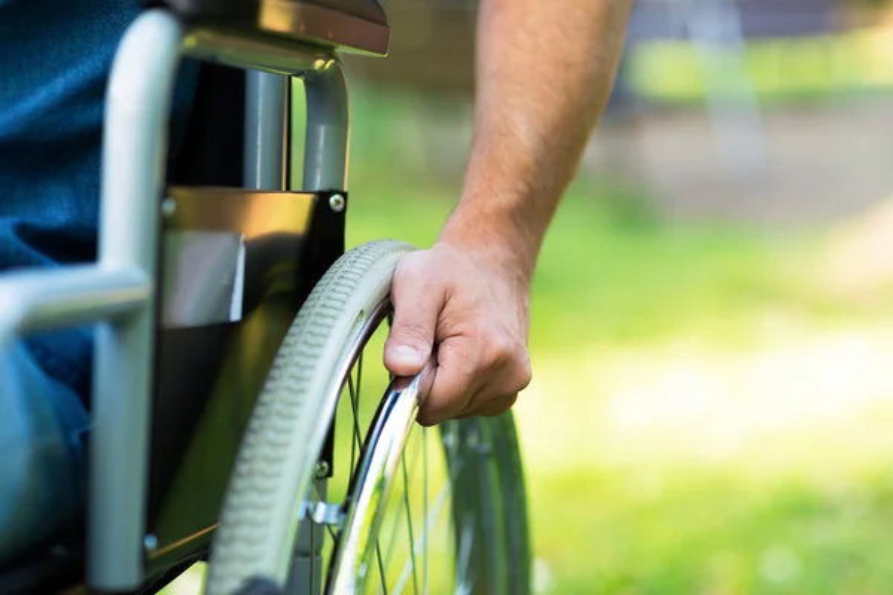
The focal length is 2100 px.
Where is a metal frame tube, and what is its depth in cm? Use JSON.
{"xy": [131, 330], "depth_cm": 119.9}
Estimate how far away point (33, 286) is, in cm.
111.6
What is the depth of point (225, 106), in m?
1.588
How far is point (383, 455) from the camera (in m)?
1.365
